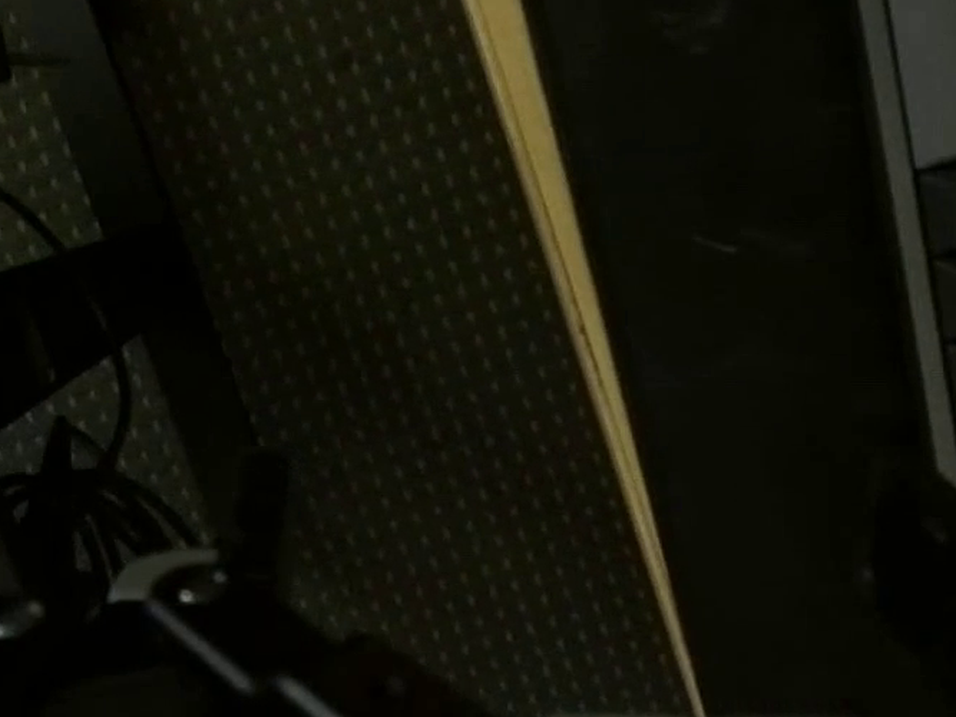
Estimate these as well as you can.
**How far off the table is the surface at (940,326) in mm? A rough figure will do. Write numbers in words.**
eighteen millimetres

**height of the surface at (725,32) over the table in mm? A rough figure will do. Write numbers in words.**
zero millimetres

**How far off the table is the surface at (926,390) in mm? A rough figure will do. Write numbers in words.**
seventeen millimetres

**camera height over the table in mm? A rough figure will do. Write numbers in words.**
three hundred fifteen millimetres

